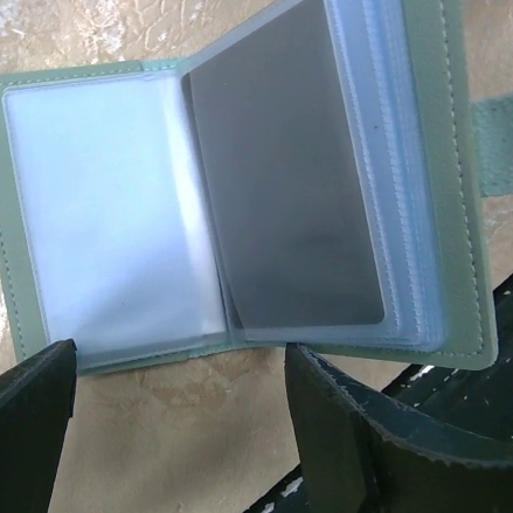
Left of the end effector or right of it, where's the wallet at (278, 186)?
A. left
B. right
B.
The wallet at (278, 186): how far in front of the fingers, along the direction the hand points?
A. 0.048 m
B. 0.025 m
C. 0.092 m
B.
